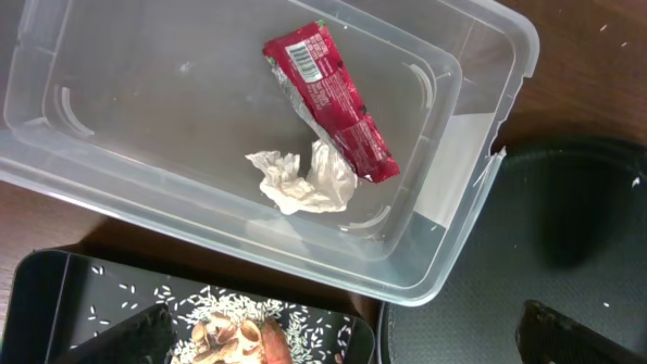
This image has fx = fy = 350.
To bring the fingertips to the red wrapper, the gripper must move 2.3 cm to the left, 3.0 cm up and 20.8 cm forward.
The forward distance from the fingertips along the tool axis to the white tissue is 17.5 cm.
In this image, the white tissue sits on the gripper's left.
